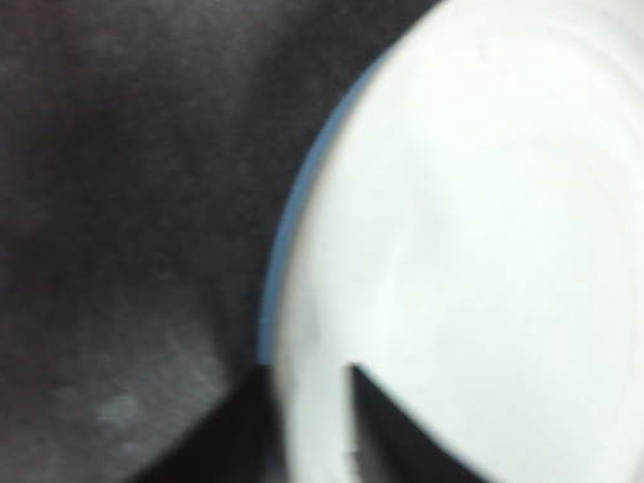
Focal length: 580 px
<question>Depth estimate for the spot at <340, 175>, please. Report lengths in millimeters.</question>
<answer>139 mm</answer>
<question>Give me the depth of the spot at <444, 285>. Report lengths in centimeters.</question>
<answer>16.2 cm</answer>
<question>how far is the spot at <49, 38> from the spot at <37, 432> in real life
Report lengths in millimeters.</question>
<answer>93 mm</answer>
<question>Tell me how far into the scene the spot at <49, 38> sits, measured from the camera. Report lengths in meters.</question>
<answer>0.137 m</answer>
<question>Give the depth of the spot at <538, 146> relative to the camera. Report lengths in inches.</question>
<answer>6.9 in</answer>
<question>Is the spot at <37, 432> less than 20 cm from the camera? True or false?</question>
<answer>true</answer>
